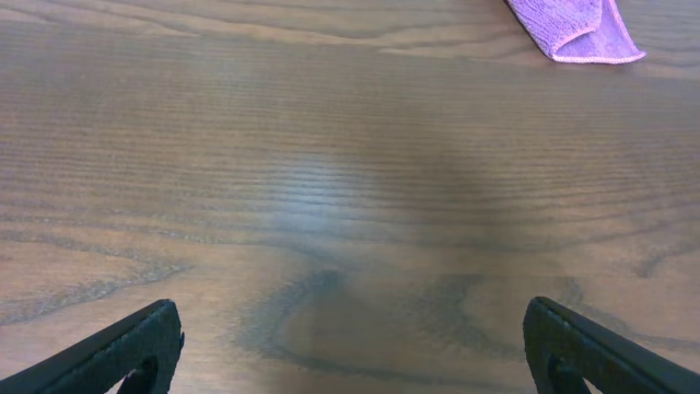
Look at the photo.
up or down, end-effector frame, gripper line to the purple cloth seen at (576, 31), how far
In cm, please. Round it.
7 cm up
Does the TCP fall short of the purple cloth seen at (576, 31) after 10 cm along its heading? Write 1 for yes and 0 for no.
1
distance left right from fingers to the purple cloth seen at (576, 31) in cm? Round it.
19 cm right
